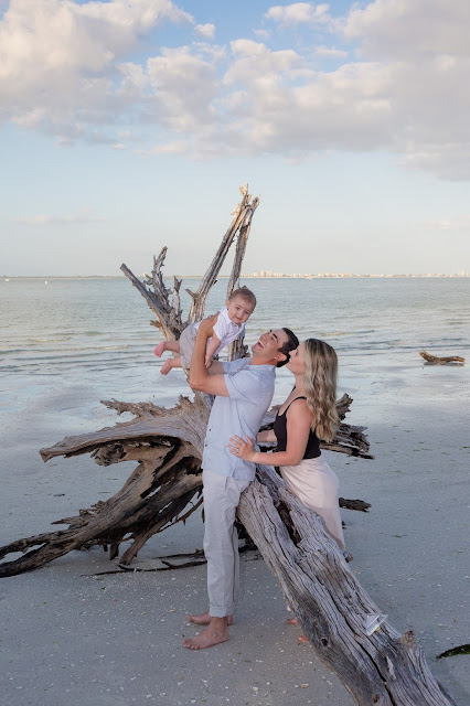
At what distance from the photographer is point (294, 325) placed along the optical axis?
1515 inches

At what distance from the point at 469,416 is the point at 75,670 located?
28.8 feet

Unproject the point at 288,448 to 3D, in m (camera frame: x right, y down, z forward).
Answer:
(0.32, 0.57, 4.09)

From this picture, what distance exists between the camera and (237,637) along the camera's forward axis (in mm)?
4328

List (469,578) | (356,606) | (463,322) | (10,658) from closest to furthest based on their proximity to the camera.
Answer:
(356,606), (10,658), (469,578), (463,322)

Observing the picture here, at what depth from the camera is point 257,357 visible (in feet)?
14.1

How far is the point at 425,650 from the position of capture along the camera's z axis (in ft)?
13.3

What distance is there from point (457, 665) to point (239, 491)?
159 centimetres

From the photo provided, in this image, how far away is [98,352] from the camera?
79.4 ft

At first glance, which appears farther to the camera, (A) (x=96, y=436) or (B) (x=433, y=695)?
(A) (x=96, y=436)

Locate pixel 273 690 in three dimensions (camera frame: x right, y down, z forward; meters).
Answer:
(0.21, 1.84, 3.72)

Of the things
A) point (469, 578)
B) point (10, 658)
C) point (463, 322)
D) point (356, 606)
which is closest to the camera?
point (356, 606)

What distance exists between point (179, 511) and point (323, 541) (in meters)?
1.94

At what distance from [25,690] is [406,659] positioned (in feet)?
6.88

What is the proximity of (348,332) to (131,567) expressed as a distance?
28037 millimetres

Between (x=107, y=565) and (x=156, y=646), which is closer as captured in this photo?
(x=156, y=646)

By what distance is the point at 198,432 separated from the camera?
523cm

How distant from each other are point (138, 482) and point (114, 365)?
1521cm

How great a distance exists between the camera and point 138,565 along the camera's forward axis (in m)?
5.51

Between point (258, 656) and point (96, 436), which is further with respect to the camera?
point (96, 436)

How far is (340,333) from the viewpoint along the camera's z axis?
32.2 metres

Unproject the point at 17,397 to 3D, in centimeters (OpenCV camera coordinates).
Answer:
(-467, 96, 1460)

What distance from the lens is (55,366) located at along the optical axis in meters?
20.3
